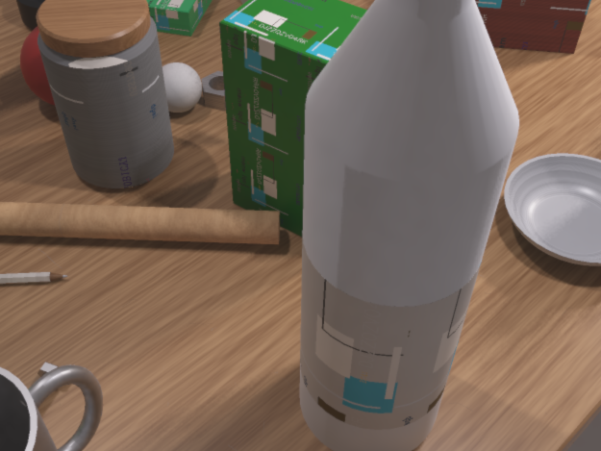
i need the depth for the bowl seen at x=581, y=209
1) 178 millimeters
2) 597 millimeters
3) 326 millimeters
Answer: 2)
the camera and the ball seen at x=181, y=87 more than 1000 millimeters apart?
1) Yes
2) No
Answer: 2)
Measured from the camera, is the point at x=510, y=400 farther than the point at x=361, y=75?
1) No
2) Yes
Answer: 2)
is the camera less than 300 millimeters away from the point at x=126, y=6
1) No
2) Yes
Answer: 1)
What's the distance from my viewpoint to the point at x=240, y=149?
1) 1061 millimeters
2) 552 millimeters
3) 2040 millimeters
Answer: 2)
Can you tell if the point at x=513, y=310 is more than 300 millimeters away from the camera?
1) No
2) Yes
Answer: 2)
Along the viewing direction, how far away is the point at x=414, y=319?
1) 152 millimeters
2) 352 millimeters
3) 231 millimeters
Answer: 2)
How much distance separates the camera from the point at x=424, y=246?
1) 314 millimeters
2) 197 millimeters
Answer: 1)
